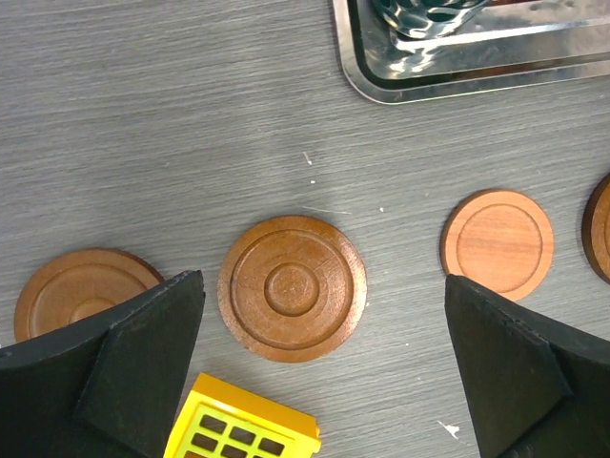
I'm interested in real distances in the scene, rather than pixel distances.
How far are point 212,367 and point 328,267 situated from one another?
11.7 centimetres

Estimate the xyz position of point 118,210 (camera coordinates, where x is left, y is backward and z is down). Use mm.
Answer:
(133, -304, -13)

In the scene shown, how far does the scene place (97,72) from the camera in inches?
11.63

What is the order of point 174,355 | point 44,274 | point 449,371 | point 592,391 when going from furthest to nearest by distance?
1. point 449,371
2. point 44,274
3. point 174,355
4. point 592,391

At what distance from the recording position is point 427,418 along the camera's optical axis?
324 mm

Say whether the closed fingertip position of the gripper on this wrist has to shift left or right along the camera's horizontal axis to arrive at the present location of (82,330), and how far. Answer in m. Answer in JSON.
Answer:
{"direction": "left", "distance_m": 0.055}

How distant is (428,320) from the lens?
1.043 ft

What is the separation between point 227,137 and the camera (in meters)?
0.30

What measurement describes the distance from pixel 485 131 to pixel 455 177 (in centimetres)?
4.3

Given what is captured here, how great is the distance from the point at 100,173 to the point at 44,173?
0.04 meters

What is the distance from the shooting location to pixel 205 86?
0.979 feet

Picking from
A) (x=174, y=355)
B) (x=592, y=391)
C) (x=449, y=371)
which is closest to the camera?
(x=592, y=391)

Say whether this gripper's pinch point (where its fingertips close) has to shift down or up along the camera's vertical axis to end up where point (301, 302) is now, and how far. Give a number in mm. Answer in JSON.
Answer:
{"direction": "down", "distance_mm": 36}

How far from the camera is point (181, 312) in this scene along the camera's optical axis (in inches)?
5.12

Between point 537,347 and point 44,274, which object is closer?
point 537,347

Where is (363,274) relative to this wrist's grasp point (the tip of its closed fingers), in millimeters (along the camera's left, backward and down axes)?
(-38, -157, 15)

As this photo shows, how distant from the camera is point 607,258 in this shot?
1.008ft

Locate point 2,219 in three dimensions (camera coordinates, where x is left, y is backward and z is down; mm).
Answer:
(213, -301, -6)

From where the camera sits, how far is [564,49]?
11.92 inches

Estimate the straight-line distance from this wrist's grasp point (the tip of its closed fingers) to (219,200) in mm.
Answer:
175

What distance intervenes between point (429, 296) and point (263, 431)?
6.16 inches

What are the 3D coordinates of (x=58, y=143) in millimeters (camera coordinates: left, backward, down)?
(173, -298, -60)

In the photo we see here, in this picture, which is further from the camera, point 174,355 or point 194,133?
point 194,133

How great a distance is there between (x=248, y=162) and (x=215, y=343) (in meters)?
0.14

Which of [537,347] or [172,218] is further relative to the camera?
[172,218]

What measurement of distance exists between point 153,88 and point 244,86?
0.208 ft

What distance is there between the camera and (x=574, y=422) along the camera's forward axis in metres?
0.07
